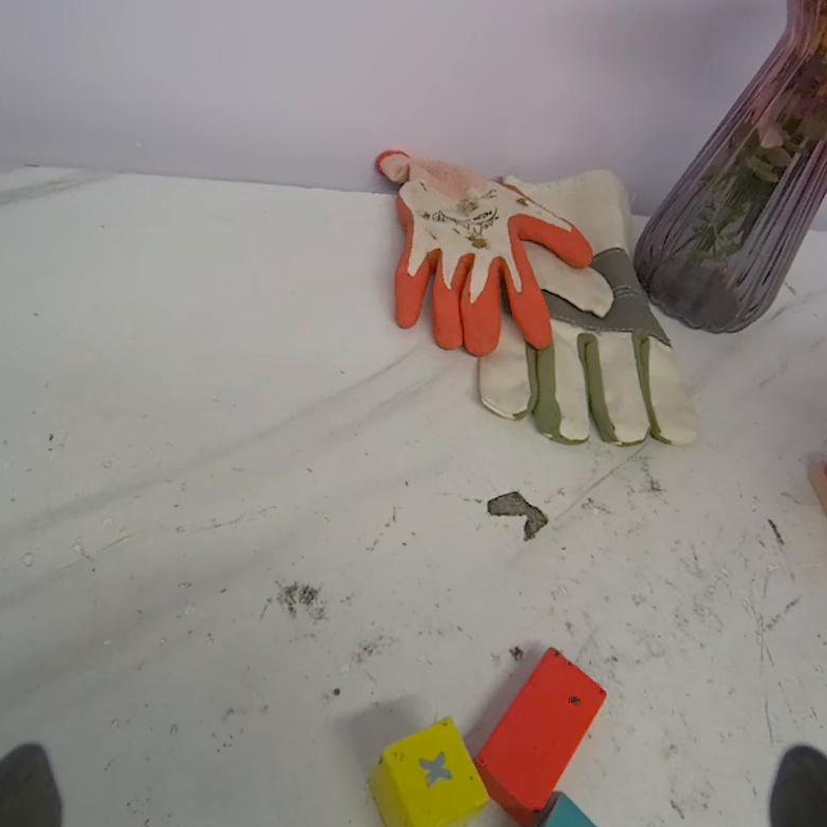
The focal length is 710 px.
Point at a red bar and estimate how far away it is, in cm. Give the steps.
Position in the image: (542, 729)
Edges: (498, 803), (583, 673)
Span in the image = sqrt((583 - 498)^2 + (803 - 673)^2) = 155 px
Real span: about 6.1 cm
Distance = focal length * real span / span in the image = 710 * 6.1 / 155 = 27.9 cm
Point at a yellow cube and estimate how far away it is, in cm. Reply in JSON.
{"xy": [430, 791], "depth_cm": 24.5}
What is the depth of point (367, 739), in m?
0.281
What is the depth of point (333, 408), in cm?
39.0
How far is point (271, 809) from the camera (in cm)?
25.8
